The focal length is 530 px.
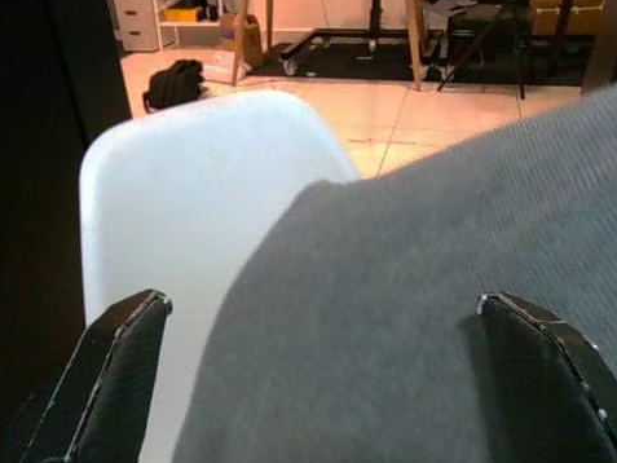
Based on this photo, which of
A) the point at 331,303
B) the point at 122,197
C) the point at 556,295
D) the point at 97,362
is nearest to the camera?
the point at 97,362

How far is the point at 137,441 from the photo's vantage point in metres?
0.09

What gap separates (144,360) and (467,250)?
3.23 inches

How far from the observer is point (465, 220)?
0.14 m

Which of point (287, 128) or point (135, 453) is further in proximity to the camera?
point (287, 128)

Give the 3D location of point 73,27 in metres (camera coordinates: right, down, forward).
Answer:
(-0.388, -0.336, 0.863)

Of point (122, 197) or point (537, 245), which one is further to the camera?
point (122, 197)

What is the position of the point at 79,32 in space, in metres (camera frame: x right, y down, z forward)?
(-0.384, -0.333, 0.880)

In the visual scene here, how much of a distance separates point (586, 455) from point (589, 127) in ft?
0.28

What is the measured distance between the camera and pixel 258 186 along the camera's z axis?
0.48m

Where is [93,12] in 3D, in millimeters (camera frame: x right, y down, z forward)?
(-372, -380, 910)

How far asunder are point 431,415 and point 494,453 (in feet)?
0.05

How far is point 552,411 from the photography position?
0.08 m

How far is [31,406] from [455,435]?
0.08 meters

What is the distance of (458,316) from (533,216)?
2.9 cm

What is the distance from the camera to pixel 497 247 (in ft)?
0.42

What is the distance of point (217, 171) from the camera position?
0.47 m

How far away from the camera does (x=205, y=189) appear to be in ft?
1.52

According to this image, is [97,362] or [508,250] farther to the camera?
[508,250]

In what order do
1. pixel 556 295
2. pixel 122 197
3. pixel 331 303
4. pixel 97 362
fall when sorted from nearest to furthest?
pixel 97 362, pixel 556 295, pixel 331 303, pixel 122 197

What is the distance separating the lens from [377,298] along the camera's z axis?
0.14 m

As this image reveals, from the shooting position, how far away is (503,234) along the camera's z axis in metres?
0.13

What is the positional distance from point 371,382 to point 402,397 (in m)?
0.01
